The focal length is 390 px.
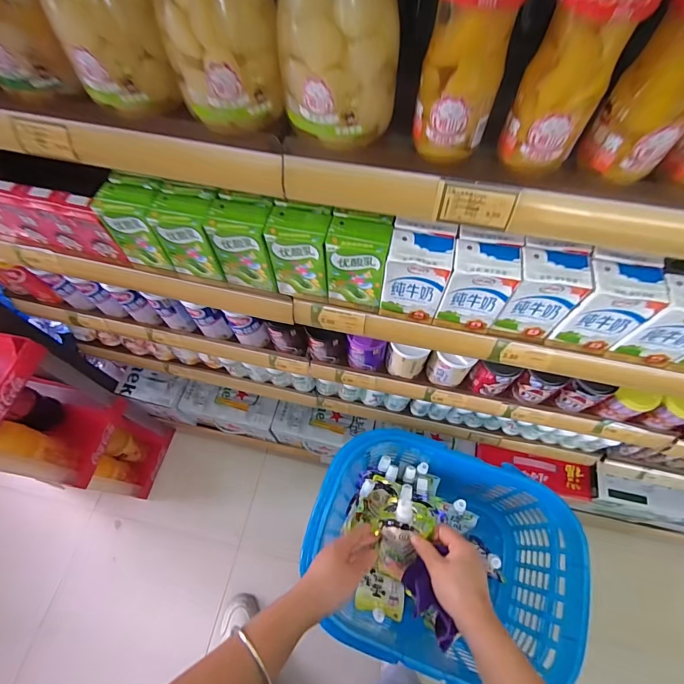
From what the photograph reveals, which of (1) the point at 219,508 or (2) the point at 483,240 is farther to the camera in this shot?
(1) the point at 219,508

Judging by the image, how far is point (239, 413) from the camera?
43.17 inches

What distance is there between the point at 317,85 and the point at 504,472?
2.086 ft

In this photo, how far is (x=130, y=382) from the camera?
1.102m

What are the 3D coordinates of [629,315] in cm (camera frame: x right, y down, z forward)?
(28.6, -2.6, 38.5)

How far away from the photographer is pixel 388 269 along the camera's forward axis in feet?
1.310

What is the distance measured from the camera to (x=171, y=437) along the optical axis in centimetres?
134.5

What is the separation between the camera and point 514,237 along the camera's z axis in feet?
1.286

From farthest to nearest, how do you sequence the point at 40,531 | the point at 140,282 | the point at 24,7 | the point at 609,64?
1. the point at 40,531
2. the point at 140,282
3. the point at 24,7
4. the point at 609,64

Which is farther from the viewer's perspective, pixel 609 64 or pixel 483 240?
pixel 483 240

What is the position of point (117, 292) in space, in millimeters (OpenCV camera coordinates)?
(-356, -79, 613)

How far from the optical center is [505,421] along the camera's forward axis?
76.2 cm

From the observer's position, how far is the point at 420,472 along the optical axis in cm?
72.5

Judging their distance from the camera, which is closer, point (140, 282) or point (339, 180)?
point (339, 180)

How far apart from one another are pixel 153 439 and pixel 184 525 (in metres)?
0.311

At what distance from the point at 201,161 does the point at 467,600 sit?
22.77 inches

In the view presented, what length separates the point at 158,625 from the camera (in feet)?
3.894

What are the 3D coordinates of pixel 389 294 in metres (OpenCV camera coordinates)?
(0.053, -0.053, 0.435)

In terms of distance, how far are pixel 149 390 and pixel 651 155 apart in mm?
1143

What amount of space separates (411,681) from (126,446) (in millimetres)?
1049

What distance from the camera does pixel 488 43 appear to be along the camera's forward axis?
10.52 inches

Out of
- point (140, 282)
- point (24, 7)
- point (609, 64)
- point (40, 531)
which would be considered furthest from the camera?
point (40, 531)

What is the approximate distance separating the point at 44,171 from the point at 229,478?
3.575 feet
